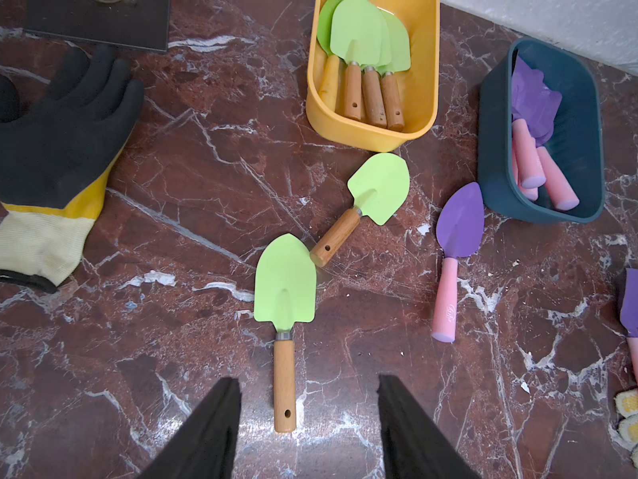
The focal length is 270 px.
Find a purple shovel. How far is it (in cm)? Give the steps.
Location: (462, 216)
Endpoints: (432, 336), (471, 183)
Size in the image = sqrt((471 - 432)^2 + (336 - 183)^2) = 158 px
Actual size ≈ 21.1 cm
Distance from the camera = focal length * actual size / size in the image = 270 * 21.1 / 158 = 36.1 cm
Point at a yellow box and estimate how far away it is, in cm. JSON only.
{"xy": [425, 64], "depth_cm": 35.8}
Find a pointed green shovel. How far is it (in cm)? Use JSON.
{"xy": [286, 276], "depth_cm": 31.7}
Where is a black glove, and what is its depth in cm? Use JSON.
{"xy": [50, 152], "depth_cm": 25.6}
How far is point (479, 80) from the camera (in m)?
0.44
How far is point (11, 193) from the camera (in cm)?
25.6
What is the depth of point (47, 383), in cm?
25.5
